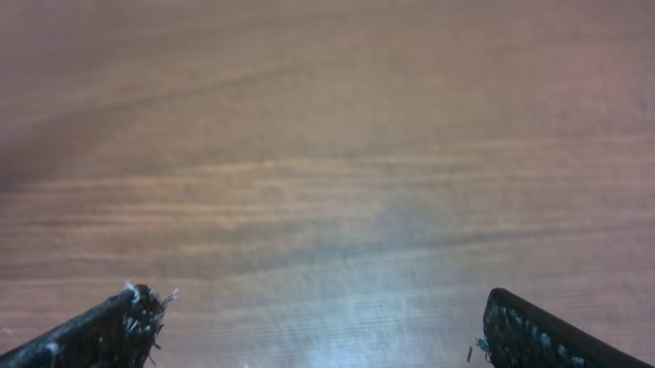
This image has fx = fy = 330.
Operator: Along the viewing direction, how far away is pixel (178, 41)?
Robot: 38.3 centimetres
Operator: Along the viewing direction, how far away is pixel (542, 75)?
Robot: 27.8 centimetres
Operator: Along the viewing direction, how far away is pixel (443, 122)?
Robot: 26.0 centimetres
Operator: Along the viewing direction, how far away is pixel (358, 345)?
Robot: 17.6 centimetres
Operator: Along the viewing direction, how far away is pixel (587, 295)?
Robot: 17.6 centimetres
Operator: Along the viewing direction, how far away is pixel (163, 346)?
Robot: 18.8 centimetres
